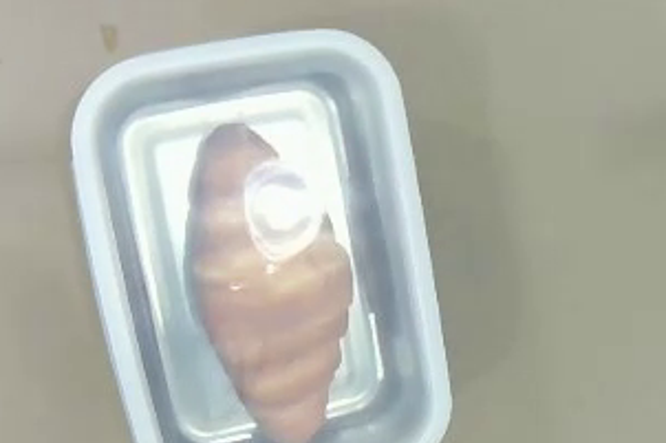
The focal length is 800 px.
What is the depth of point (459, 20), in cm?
38.4
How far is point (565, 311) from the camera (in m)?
0.425
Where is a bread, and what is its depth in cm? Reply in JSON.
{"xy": [272, 274], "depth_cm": 36.7}
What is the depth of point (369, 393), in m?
0.394
